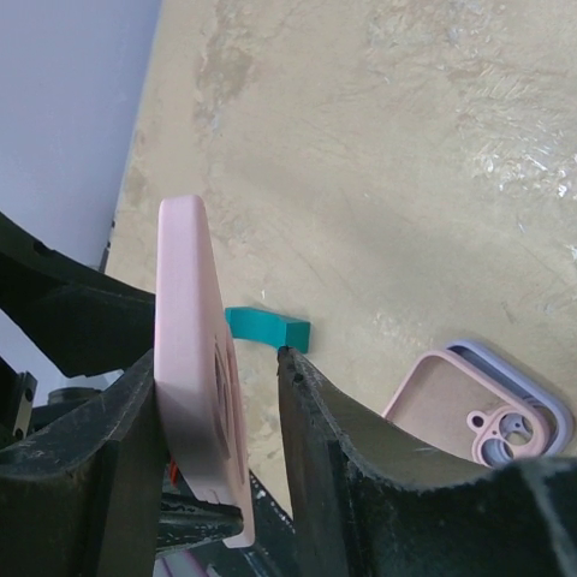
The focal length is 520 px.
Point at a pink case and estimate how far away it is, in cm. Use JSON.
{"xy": [195, 357], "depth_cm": 11.6}
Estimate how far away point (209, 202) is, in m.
0.493
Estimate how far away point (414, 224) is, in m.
0.323
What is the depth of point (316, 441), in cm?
8.5
